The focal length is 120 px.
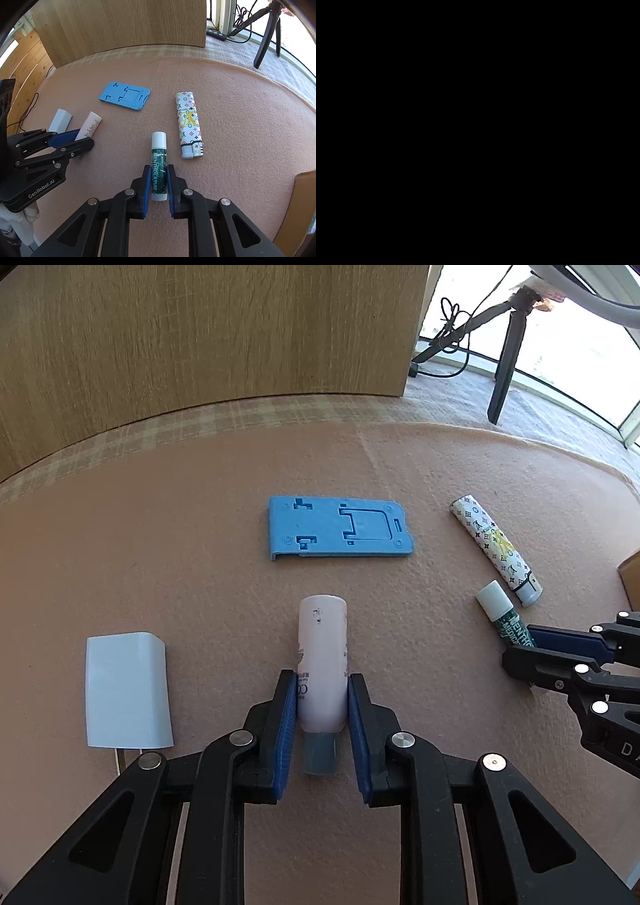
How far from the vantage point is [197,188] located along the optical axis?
0.115m

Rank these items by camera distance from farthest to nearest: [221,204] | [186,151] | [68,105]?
[68,105] > [186,151] > [221,204]

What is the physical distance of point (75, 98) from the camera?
197mm

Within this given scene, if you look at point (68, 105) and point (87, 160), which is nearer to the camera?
point (87, 160)

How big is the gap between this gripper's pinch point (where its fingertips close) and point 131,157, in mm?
37

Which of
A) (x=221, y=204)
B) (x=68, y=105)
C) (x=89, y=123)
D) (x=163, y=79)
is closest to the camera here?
(x=221, y=204)

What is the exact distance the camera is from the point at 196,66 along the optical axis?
168 millimetres

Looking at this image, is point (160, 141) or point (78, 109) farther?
point (78, 109)

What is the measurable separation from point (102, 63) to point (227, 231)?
32.5 centimetres

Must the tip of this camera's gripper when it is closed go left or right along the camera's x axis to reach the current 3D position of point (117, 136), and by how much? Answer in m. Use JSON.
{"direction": "left", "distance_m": 0.054}

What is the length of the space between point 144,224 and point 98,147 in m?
0.114

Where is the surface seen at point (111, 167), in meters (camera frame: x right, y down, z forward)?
(-0.057, 0.036, 0.139)

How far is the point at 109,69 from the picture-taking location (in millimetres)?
204

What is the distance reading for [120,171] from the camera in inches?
5.33

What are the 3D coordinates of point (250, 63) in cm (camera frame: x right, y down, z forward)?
(18.5, -14.8, 15.8)

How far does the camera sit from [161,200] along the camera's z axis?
10.7cm

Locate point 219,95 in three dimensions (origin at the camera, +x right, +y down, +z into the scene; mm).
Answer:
(83, -58, 144)

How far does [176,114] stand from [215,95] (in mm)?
62

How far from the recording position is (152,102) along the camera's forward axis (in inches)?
6.20

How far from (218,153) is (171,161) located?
0.053 meters

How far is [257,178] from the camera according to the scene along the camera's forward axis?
10.3cm

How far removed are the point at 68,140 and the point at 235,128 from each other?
0.220 m

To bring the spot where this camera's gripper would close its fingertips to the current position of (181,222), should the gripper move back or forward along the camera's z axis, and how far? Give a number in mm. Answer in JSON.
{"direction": "back", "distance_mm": 23}

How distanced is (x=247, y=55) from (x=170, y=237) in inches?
13.90

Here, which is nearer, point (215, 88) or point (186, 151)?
point (186, 151)

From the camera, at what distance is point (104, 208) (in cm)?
6.6

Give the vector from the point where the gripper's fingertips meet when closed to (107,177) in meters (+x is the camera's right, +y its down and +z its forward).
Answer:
(-0.064, 0.013, 0.006)
